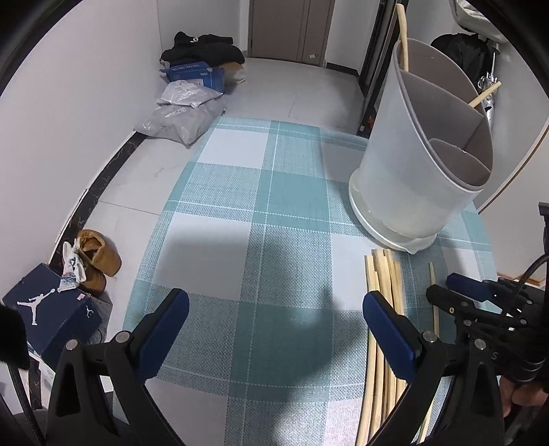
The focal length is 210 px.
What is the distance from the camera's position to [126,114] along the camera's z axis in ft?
2.298

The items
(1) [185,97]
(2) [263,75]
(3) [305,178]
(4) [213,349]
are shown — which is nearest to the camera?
(4) [213,349]

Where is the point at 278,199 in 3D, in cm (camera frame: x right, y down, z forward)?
(0.4, -3.4, 20.3)

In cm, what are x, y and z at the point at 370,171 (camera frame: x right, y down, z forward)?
(8.1, -5.3, 15.9)

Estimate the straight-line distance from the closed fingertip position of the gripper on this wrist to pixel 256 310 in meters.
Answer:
0.031

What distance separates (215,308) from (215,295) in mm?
10

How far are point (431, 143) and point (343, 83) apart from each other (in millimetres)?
2036

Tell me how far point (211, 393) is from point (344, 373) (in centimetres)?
9.7

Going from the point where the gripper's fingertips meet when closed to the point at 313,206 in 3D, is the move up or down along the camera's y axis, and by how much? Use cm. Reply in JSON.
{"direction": "up", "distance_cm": 6.2}

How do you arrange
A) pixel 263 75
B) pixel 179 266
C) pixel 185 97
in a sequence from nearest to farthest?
pixel 179 266
pixel 185 97
pixel 263 75

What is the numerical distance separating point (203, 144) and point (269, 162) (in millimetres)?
88

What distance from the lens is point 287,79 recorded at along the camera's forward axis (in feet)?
4.621

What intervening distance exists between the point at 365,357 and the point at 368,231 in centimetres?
11.1

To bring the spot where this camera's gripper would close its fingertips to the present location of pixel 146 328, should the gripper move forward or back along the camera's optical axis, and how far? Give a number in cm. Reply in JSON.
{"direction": "back", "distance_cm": 6.3}

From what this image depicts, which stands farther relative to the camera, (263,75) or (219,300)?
(263,75)

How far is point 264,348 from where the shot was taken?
134mm

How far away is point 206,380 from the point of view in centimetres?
11.7

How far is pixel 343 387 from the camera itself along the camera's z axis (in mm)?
121

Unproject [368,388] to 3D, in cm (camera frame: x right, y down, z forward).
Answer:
(7.2, 11.8, 11.8)

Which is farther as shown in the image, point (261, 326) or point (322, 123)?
point (322, 123)

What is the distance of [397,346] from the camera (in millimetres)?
65

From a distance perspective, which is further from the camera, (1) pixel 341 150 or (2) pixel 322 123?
(2) pixel 322 123

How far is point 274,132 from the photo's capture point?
26.3cm

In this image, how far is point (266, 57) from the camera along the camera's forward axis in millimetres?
1772

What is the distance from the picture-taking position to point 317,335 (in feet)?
0.466

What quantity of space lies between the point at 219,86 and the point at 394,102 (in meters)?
1.281

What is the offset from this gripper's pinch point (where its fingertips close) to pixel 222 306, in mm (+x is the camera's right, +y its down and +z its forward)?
(-38, 19, 17)
